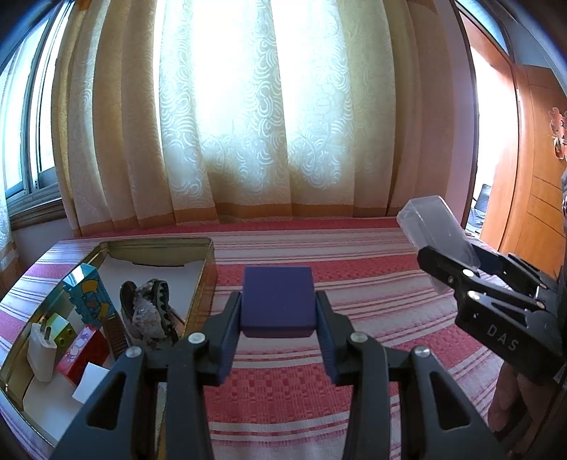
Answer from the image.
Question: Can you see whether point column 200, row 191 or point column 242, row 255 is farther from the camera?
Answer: Point column 200, row 191.

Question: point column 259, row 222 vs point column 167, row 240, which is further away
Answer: Point column 259, row 222.

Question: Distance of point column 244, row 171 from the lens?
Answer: Roughly 0.410 meters.

